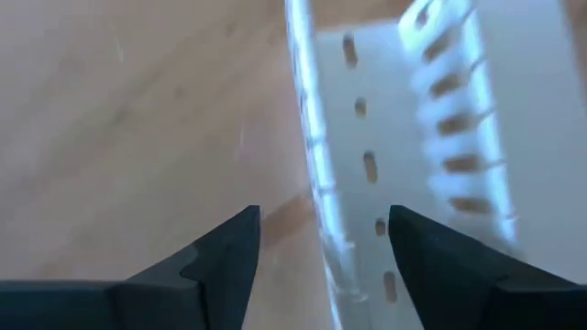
What distance separates the spot at x=97, y=163 from the camera?
Options: 100 cm | 50 cm | 13 cm | 25 cm
13 cm
How far into the scene is the spot at x=123, y=62, counting from the camera?
Options: 13 cm | 28 cm
13 cm
Is the separation between the spot at x=398, y=136 and the camera under 30 cm?
Options: No | Yes
Yes
how far between the spot at x=123, y=62 and the spot at x=383, y=168
Options: 7 cm | 12 cm
12 cm
What's the depth to the spot at x=383, y=168?
Options: 8 cm | 4 cm | 12 cm | 5 cm
12 cm
